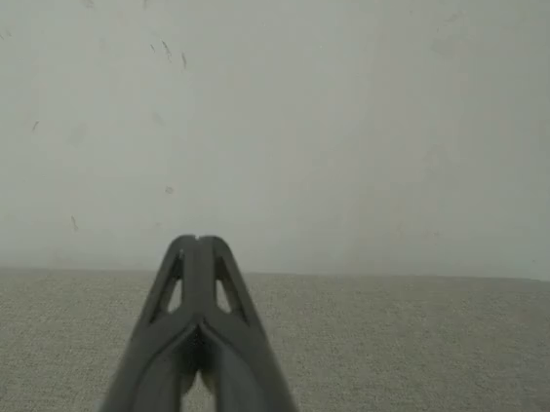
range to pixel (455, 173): 542mm
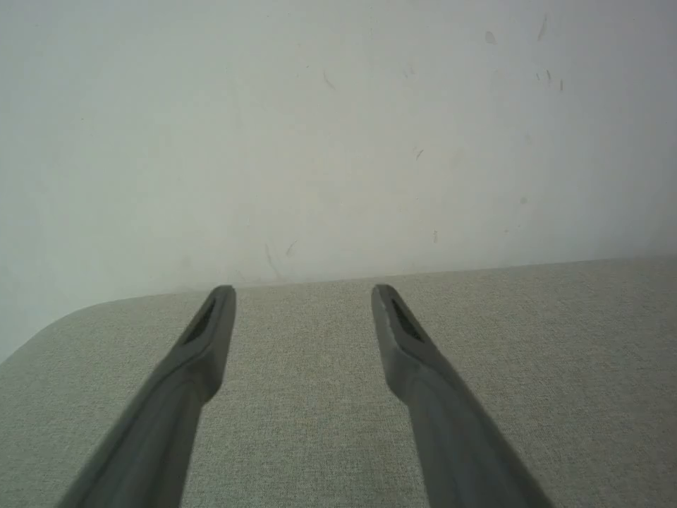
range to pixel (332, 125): 442mm
